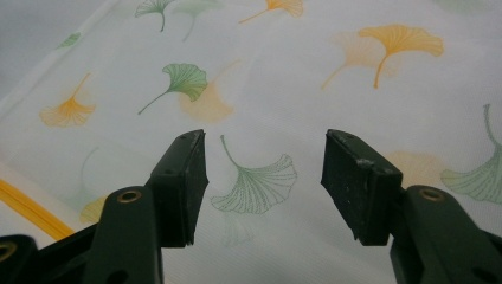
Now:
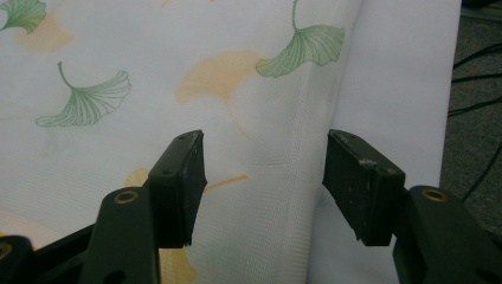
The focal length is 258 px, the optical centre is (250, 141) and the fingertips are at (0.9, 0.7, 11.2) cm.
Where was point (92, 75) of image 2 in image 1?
[257, 155]
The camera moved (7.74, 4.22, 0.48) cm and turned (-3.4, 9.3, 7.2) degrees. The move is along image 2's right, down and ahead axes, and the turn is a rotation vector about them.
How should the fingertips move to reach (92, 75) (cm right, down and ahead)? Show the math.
Match in image 1: (257, 155)
Lens distortion: small
Corrected for the turn = (257, 155) rotated by (3.4, -9.3, -7.2) degrees = (216, 141)
Parallax in x = 216 - 92 = 124 px
Pixels from centre = 216 - 250 = -34 px
Depth = (focal length · move right - pixels from centre · move ahead) / parallax = (258 · 7.74 - (-34) · 0.48) / 124 = (1996.92 - (-16.32)) / 124 = 2013.24 / 124 = 16.2 cm
Right of the camera = (x - centre x) · depth / focal length = (92 - 250) · 16.2 / 258 = -9.9 cm
Down from the camera = (y - centre y) · depth / focal length = (75 - 141) · 16.2 / 258 = -4.1 cm
Offset = (right, down, depth) - fingertips = (-9.9, -4.1, 16.2) - (0.9, 0.7, 11.2) = (-10.8, -4.8, 5.0) cm
If I closed now, would that point be between the fingertips? no
